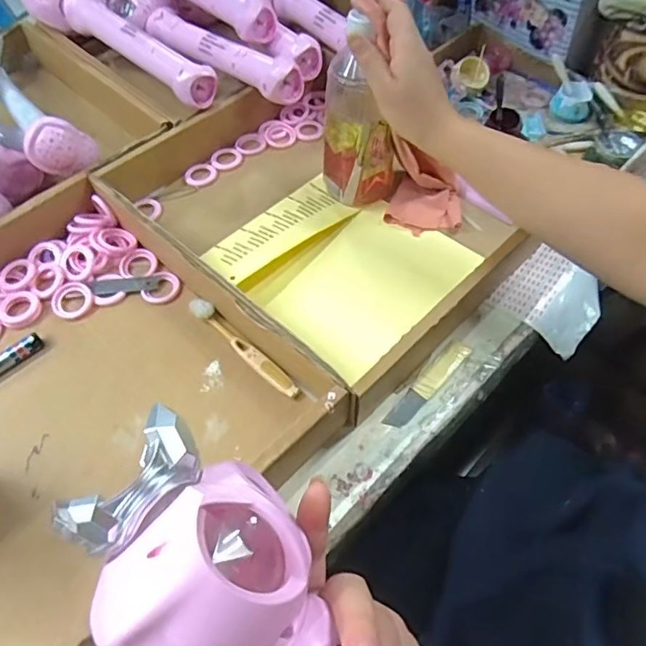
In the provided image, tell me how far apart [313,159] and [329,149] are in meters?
0.07

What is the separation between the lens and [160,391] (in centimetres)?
46.3

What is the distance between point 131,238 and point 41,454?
0.760ft

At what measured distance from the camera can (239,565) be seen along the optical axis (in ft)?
0.74

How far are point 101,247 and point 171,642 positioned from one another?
1.384ft

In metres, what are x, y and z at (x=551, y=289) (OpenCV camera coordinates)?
(0.222, -0.033, 0.520)

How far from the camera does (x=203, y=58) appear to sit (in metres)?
0.65

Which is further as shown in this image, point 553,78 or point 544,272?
point 553,78

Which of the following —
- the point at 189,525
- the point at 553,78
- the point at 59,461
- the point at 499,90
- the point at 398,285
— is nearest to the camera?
the point at 189,525

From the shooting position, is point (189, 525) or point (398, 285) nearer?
point (189, 525)

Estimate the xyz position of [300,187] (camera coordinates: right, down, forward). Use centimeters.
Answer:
(-2.6, -15.3, 60.6)

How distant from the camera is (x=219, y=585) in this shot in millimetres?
197

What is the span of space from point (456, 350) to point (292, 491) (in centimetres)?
19.0

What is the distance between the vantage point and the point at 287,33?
640mm

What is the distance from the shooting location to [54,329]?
0.50 m

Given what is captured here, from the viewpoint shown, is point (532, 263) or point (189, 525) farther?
point (532, 263)

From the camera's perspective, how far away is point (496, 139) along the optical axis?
449mm

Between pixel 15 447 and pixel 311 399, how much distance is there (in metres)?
0.24

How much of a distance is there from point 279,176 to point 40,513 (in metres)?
0.41

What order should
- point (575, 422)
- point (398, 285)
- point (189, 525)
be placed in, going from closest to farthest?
point (189, 525)
point (398, 285)
point (575, 422)

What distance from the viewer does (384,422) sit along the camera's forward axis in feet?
1.47

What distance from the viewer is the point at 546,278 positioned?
20.81 inches

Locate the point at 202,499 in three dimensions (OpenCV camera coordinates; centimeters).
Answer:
(-4.9, 7.2, 21.6)
